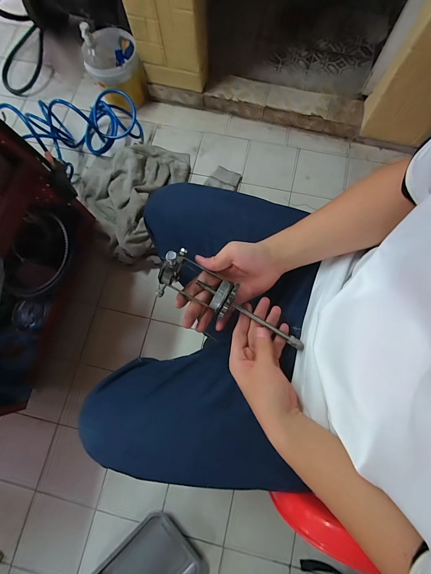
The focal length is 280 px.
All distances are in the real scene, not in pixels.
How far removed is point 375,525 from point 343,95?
4.290 feet

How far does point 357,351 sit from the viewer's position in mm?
340

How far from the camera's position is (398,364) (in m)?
0.296

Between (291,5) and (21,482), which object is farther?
(291,5)

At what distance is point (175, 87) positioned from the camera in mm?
1080

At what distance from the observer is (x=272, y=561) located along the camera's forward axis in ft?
2.630

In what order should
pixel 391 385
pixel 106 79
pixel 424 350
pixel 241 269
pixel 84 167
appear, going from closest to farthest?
pixel 424 350 → pixel 391 385 → pixel 241 269 → pixel 106 79 → pixel 84 167

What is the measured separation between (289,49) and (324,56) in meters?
0.140

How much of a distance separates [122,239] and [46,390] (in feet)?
1.799

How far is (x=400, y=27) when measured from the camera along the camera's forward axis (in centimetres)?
84.1

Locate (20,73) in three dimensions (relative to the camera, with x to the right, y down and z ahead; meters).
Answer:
(-0.812, -0.887, 1.181)

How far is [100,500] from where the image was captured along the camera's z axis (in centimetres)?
84.8

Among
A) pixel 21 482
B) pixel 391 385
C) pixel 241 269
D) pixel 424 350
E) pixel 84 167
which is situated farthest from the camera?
pixel 84 167

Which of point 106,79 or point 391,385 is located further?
point 106,79

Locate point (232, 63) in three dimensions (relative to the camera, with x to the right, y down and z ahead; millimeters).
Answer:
(74, -999, 1265)

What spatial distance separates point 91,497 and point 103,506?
45 millimetres

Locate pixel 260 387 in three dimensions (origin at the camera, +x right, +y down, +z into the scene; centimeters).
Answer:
(5.7, 12.8, 35.6)

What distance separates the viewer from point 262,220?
0.491 meters

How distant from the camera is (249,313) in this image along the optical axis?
40.5cm

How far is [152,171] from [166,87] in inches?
13.15

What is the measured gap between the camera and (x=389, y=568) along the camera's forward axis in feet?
0.945

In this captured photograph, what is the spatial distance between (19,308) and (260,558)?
40.32 inches
